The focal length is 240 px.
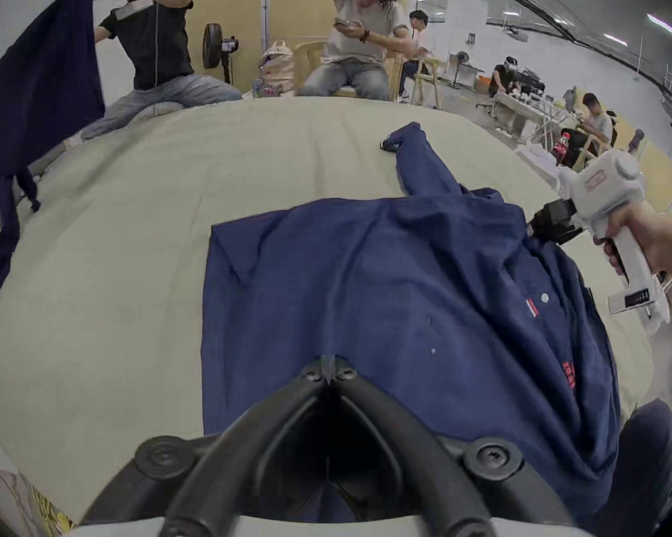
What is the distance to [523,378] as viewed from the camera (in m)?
0.174

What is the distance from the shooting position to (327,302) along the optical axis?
0.716 ft

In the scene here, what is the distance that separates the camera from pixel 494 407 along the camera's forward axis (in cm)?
16.6

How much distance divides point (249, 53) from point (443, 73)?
681.3 centimetres

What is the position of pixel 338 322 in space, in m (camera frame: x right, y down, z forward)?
(0.002, 0.049, 0.213)

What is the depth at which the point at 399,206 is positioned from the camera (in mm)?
305

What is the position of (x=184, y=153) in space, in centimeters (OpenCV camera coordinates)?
(-34.0, -25.5, 42.8)

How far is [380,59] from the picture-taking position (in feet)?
3.152

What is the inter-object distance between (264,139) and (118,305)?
0.437 m

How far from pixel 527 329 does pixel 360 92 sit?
1.165 meters

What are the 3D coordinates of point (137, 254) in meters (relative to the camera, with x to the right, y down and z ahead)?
(-0.268, -0.015, 0.252)

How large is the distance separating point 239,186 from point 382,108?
63.4 cm

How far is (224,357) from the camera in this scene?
0.188m

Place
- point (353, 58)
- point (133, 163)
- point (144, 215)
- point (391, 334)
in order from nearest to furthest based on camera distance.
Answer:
point (391, 334) < point (144, 215) < point (133, 163) < point (353, 58)

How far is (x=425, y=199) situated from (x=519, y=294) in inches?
6.60

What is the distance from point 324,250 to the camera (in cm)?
25.5

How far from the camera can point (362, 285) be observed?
237mm

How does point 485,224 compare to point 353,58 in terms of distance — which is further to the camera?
point 353,58

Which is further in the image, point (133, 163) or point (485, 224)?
point (133, 163)

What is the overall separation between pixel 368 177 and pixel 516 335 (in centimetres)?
31.7

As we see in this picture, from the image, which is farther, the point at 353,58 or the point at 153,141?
the point at 353,58

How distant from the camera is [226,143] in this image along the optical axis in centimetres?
45.7

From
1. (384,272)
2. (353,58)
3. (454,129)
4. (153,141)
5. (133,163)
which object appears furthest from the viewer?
(353,58)
